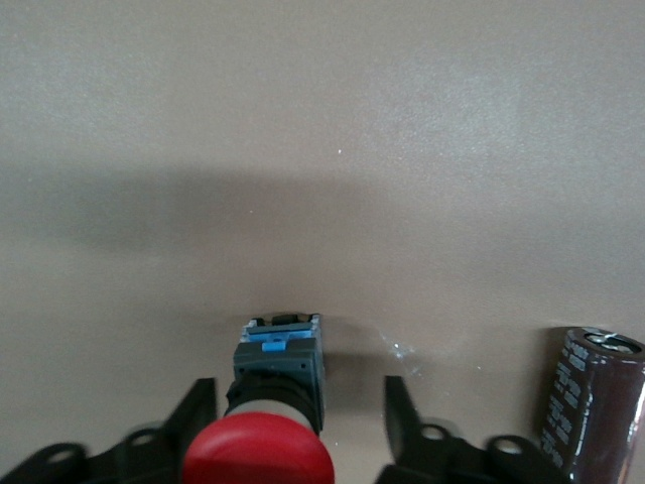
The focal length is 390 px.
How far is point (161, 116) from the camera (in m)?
0.150
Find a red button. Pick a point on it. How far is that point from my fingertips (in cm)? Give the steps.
Where the fingertips would meet: pixel (301, 394), depth ≈ 16.4 cm
Red button: pixel (258, 452), depth ≈ 9.5 cm
Forward = object depth - fingertip depth = 9.5 - 16.4 = -6.9 cm
Right of the fingertips ≈ -0.6 cm
Down from the fingertips ≈ -1.2 cm
Distance = sqrt(forward^2 + right^2 + down^2) = sqrt((-6.9)^2 + (-0.6)^2 + (-1.2)^2) = 7.0 cm
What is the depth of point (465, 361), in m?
0.169
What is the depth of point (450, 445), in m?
0.107
